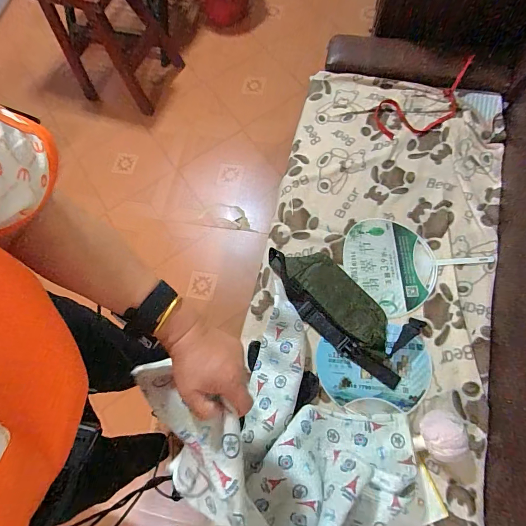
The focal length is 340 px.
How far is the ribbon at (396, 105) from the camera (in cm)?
86.6
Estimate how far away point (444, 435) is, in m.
0.584
